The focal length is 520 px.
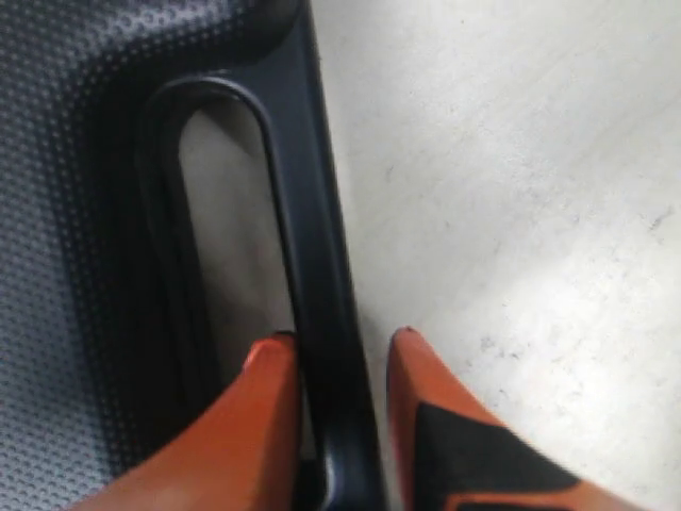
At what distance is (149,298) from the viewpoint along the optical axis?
0.101 meters

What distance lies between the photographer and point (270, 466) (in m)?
0.080

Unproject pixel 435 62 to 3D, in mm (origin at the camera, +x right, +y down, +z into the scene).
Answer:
(26, -45, 139)

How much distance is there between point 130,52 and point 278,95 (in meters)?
0.026

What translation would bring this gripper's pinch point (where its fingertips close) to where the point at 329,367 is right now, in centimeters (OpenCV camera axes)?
(-0.4, -0.5, -1.5)

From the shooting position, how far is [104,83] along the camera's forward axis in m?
0.094

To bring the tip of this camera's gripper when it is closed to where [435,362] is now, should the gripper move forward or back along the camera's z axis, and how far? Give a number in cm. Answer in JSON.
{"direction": "back", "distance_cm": 2.0}

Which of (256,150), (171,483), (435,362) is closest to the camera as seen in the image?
(171,483)

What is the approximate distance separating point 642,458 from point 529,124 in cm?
10.0

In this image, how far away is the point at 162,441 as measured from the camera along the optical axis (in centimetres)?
10.0

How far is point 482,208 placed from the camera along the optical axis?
0.467 ft

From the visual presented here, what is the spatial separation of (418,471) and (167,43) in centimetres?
8.5

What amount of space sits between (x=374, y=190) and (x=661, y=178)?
78 millimetres

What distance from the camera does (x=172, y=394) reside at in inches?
4.10

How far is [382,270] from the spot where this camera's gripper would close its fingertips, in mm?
33

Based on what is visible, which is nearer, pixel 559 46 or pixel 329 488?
pixel 329 488

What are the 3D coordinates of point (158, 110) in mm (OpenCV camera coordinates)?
(-35, -24, 103)

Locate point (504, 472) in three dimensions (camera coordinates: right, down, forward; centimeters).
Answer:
(2.1, 3.0, 6.6)

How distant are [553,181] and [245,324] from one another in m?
0.091

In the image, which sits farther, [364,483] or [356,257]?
[356,257]

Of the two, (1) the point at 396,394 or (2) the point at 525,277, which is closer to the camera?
(1) the point at 396,394

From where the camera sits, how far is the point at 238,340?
0.450ft

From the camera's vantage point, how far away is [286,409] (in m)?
0.097

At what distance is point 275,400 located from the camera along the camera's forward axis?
0.086m

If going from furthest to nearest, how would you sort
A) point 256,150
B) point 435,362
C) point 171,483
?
point 256,150
point 435,362
point 171,483

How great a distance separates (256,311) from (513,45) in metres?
0.097

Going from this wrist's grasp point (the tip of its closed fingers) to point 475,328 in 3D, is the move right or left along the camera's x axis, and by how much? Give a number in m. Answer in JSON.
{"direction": "right", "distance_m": 0.036}
